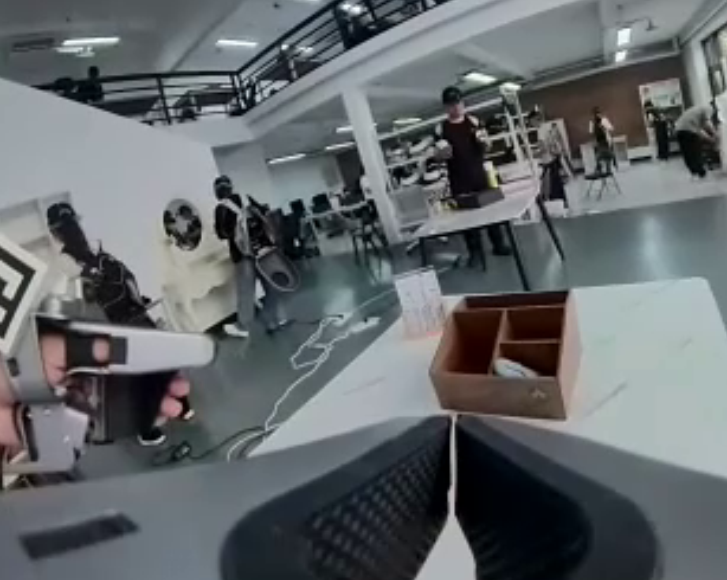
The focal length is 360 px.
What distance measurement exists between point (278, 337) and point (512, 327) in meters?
3.04

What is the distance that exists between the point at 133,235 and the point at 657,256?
4.67m

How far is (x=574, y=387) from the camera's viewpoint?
450 millimetres

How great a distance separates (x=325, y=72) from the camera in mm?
4437

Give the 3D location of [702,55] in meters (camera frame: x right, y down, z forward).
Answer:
(4.884, -3.520, 3.096)

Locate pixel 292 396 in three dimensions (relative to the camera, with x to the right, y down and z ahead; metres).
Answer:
(-0.455, 0.664, 2.295)

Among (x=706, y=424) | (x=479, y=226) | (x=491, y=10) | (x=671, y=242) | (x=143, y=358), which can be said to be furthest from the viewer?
(x=491, y=10)

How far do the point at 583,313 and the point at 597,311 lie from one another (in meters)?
0.03

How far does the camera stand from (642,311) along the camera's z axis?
0.51 m

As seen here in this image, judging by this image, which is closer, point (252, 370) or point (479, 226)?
point (479, 226)

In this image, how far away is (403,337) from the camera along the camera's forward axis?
81.1 centimetres

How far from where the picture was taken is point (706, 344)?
371 millimetres

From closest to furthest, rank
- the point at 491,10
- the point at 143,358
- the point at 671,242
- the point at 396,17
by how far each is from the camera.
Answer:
the point at 143,358 → the point at 671,242 → the point at 491,10 → the point at 396,17

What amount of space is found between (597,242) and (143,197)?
450.4 centimetres

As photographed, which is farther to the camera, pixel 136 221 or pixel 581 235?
pixel 136 221

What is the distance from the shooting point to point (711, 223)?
204.6cm

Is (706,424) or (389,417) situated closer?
(706,424)

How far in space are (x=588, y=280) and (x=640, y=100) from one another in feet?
14.25

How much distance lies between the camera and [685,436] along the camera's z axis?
287 mm

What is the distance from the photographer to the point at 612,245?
2514 mm

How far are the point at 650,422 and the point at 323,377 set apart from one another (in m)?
2.17

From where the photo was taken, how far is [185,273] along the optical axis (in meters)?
3.75

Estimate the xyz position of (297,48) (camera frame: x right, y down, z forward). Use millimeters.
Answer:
(-1273, -3877, 5255)
